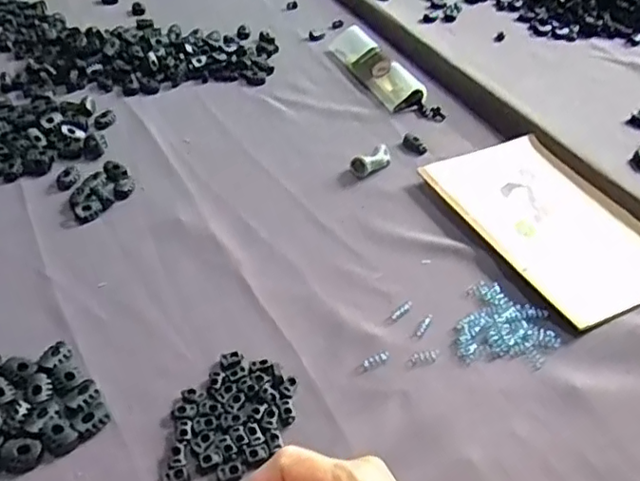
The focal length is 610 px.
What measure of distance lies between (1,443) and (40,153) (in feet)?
0.955

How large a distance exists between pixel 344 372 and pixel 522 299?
15.7cm

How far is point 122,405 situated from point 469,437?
0.220 metres

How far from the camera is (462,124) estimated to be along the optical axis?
0.663m

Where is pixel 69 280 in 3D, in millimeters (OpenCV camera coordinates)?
(-188, 30, 455)

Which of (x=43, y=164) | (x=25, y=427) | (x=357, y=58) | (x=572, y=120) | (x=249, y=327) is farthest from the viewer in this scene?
(x=357, y=58)

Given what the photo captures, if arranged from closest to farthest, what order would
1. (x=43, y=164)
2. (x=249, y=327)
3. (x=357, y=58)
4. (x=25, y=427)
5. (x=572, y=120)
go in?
(x=25, y=427), (x=249, y=327), (x=43, y=164), (x=572, y=120), (x=357, y=58)

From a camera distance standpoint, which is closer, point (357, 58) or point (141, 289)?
point (141, 289)

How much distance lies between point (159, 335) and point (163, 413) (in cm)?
6.4

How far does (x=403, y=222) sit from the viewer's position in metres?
0.538

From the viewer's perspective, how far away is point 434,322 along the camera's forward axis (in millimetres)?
454

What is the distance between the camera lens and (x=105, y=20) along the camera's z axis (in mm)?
780

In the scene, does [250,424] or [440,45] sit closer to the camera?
[250,424]

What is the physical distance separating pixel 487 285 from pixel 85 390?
0.996 feet

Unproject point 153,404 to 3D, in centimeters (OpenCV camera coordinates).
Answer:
(-10.6, 10.4, 38.4)

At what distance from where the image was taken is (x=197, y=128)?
24.29 inches

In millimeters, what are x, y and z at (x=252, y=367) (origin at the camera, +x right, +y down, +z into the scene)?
(-45, 85, 405)

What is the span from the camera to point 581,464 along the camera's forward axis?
0.372m

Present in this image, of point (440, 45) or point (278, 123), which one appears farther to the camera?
point (440, 45)

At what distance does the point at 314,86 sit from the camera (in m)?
0.703

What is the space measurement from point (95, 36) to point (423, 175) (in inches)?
16.11

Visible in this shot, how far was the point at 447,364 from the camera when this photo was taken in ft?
1.401

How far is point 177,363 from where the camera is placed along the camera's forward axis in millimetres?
410
